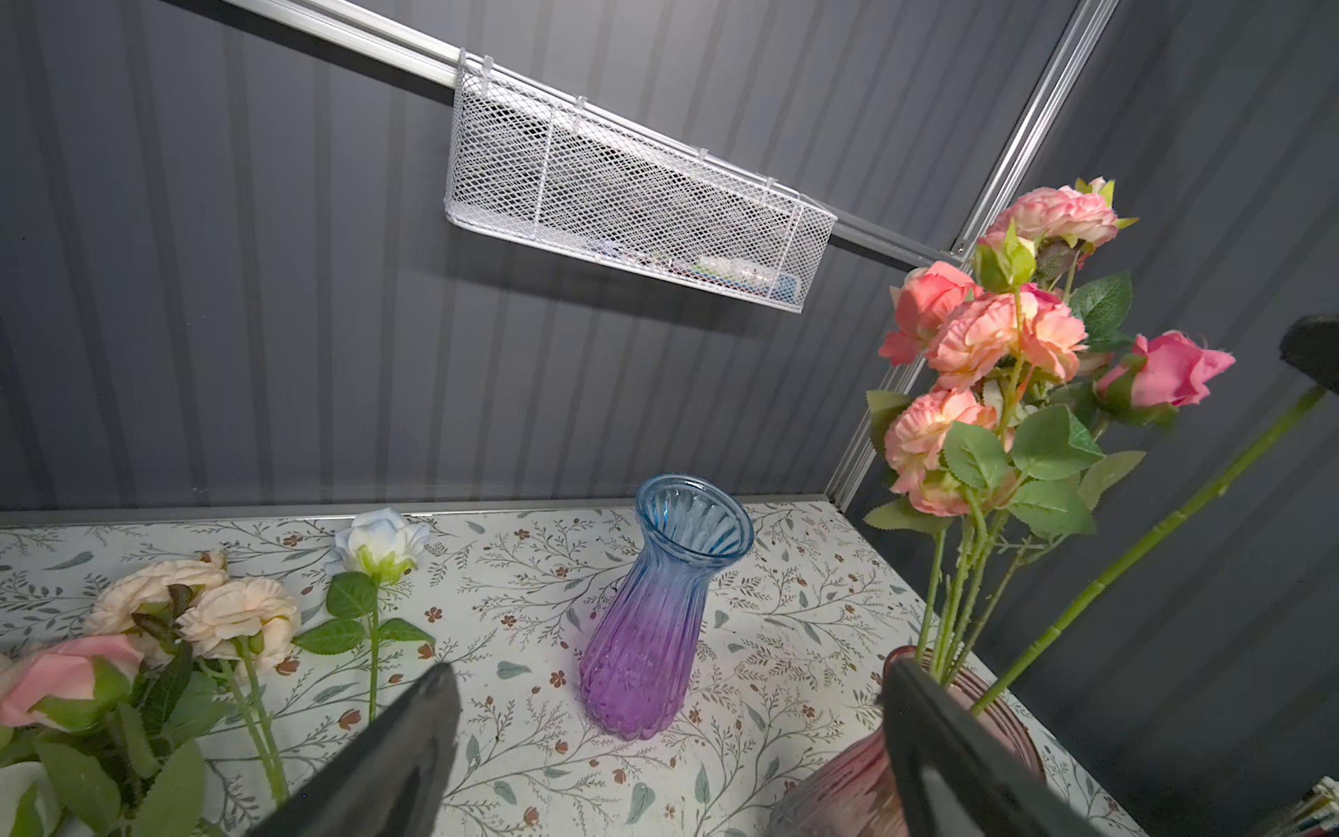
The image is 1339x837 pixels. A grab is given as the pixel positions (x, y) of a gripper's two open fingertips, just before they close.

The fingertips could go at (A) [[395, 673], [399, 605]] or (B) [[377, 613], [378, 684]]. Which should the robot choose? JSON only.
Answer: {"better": "A", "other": "blocked"}

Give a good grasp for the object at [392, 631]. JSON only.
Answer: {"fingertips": [[397, 660], [405, 614]]}

